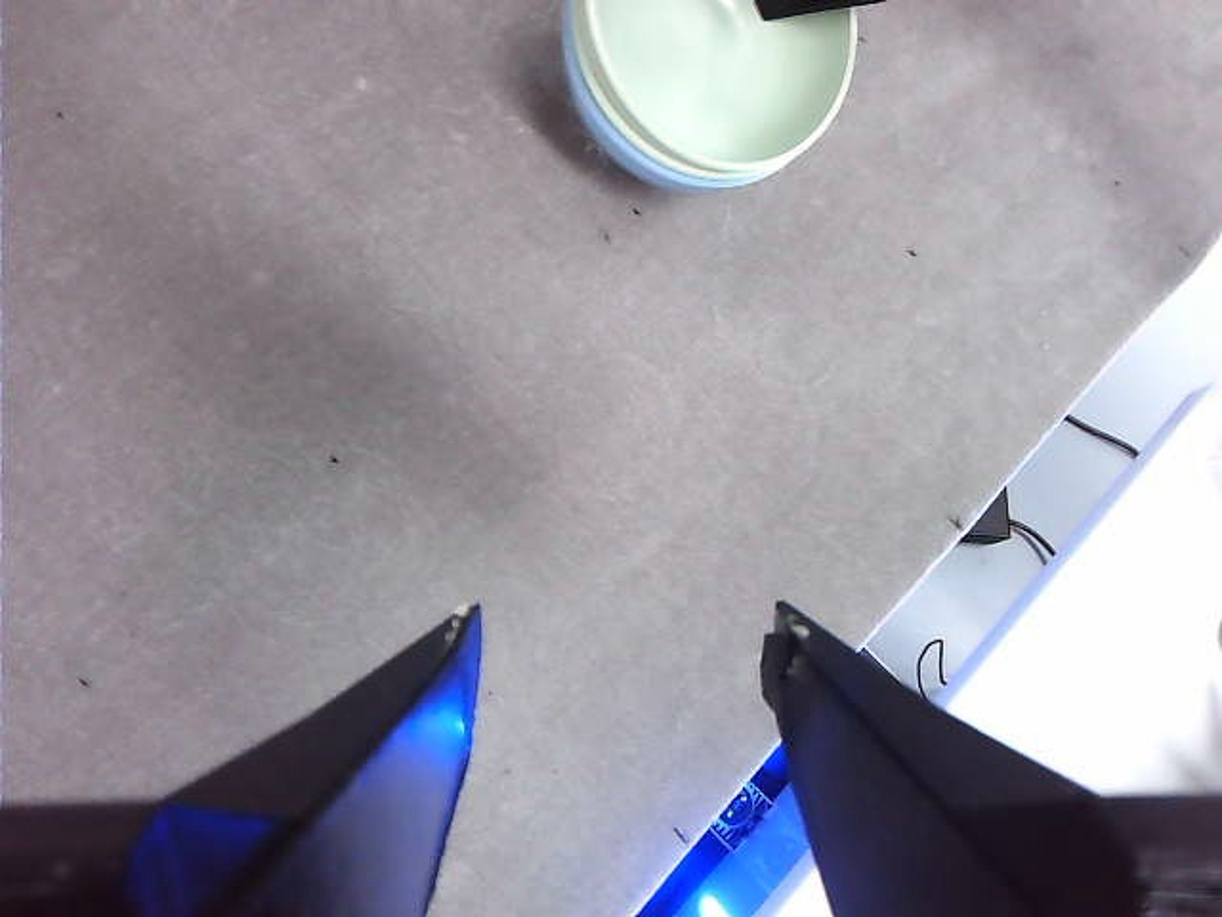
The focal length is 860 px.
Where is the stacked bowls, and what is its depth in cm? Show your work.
Location: (711, 86)
Edge pixels: (571, 94), (846, 94)
Span in pixels = 846 - 571 = 275 px
True span ~ 13.4 cm
Distance = focal length * true span / span in pixels = 860 * 13.4 / 275 = 41.9 cm
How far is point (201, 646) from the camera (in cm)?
40.3
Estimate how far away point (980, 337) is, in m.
0.513
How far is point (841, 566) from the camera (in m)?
0.462
